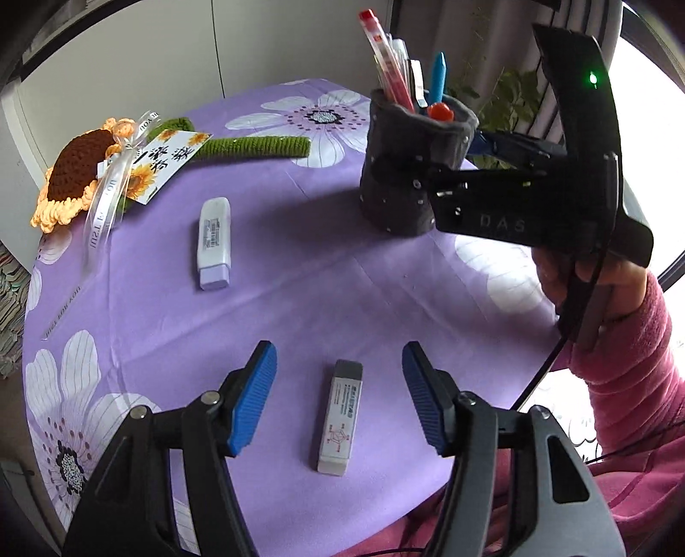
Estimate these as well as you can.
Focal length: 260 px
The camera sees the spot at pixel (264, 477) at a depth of 107 mm.
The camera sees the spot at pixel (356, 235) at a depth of 196 mm.
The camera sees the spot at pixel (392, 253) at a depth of 189 mm.
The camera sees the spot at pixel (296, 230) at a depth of 196 mm.
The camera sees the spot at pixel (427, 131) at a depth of 120 mm.
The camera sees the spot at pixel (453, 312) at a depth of 167 mm.
